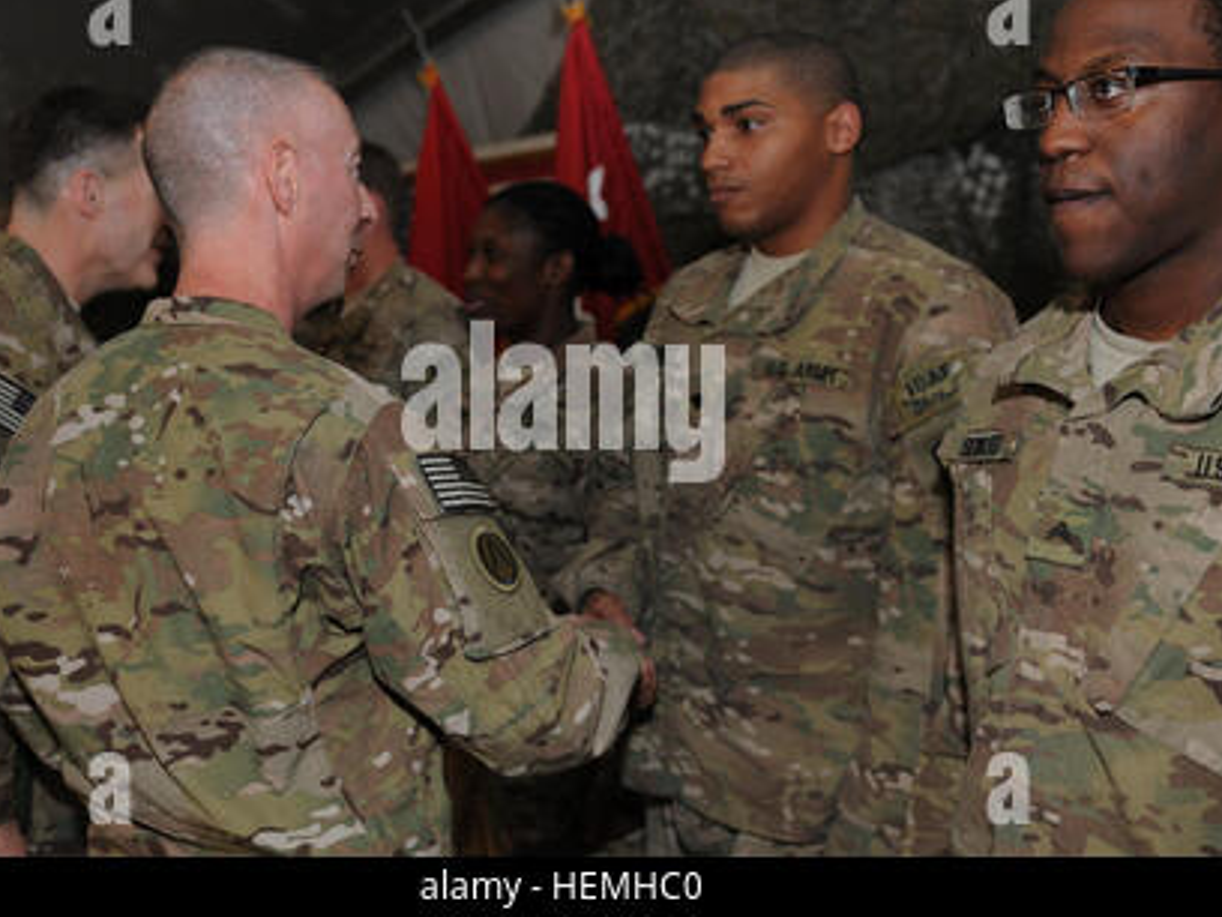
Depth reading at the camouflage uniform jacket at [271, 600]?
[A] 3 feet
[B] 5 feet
B

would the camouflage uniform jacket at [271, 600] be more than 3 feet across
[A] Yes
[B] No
B

